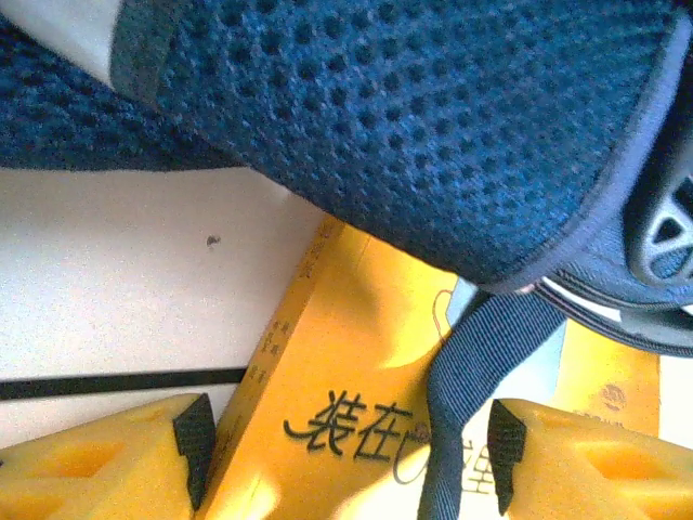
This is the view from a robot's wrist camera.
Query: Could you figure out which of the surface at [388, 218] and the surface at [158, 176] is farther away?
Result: the surface at [158, 176]
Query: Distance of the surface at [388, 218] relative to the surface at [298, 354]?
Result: 4.3 cm
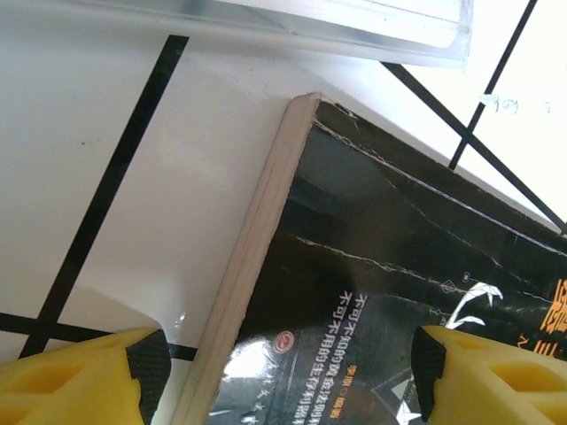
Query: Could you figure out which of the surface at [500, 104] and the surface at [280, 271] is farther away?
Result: the surface at [500, 104]
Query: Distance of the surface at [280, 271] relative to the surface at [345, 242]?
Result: 2.0 cm
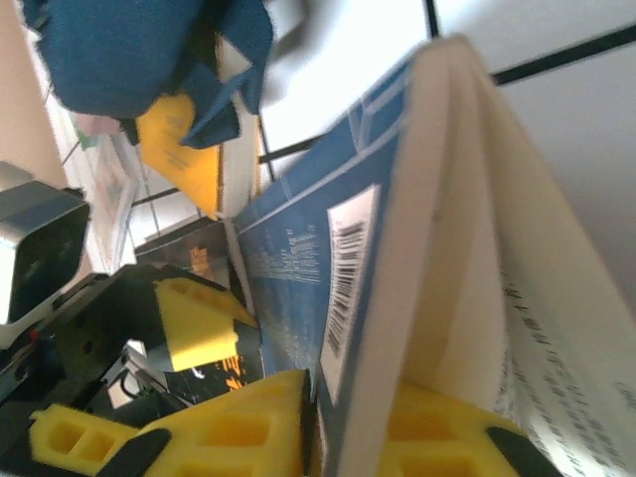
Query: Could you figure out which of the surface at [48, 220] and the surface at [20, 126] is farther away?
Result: the surface at [20, 126]
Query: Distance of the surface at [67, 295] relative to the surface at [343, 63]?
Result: 17.6 cm
